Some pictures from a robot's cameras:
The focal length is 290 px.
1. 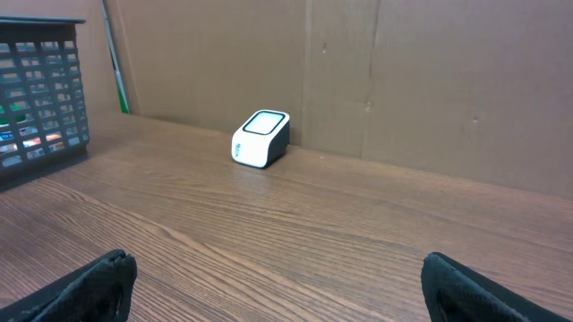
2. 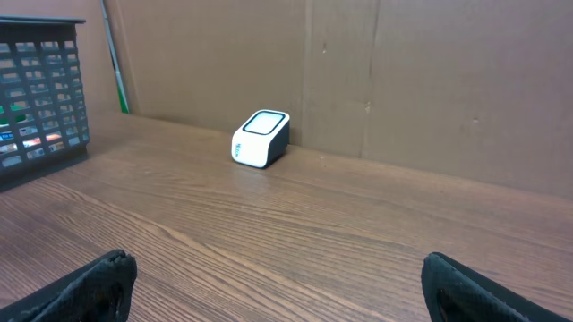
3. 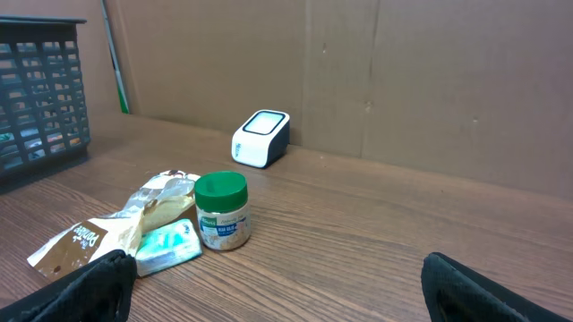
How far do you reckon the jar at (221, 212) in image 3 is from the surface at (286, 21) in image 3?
18.3 in
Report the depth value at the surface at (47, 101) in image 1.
20.7 in
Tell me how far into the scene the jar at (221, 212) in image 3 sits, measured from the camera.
13.6 in
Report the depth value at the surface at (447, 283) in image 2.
3.2 in
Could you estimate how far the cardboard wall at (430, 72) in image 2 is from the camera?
20.8 in
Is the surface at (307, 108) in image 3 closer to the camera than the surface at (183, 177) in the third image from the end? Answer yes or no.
No
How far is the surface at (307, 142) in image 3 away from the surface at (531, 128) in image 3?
16.6 in
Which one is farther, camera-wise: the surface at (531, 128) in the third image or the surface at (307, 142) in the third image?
The surface at (307, 142) in the third image
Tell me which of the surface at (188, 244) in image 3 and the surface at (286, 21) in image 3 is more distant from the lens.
The surface at (286, 21) in image 3
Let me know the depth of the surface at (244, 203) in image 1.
18.9 in
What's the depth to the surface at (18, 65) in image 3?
18.5 in
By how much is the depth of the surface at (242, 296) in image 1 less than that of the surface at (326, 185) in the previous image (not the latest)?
8.8 in
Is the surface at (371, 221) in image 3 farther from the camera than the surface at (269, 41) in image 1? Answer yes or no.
No
